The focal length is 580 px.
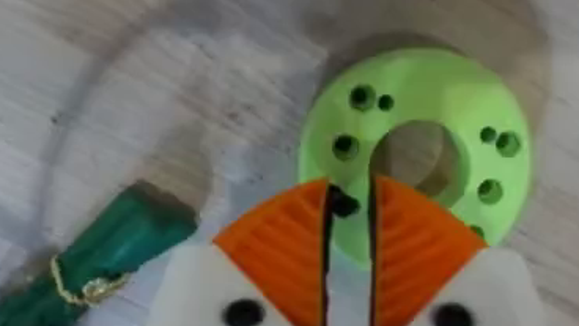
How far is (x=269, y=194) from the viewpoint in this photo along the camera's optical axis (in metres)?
0.237

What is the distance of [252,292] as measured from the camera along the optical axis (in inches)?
5.85

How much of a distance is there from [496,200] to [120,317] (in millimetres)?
161

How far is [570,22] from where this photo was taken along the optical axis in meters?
0.225

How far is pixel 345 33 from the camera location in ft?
0.736

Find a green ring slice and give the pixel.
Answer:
(499, 183)

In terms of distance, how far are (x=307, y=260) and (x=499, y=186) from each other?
9.7 cm

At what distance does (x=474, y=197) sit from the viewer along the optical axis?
219 millimetres

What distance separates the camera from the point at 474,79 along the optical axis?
20.9cm

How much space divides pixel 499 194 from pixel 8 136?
19.1 cm

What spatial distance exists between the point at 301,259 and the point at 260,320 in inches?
1.15

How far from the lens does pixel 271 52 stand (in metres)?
0.225

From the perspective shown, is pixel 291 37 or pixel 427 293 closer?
pixel 427 293

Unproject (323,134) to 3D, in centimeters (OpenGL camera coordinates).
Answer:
(1.3, 1.1, -21.4)

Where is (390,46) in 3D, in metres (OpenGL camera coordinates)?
(0.040, 0.046, -0.226)

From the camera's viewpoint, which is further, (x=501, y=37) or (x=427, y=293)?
(x=501, y=37)

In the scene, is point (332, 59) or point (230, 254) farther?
point (332, 59)

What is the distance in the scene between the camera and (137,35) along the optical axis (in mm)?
223
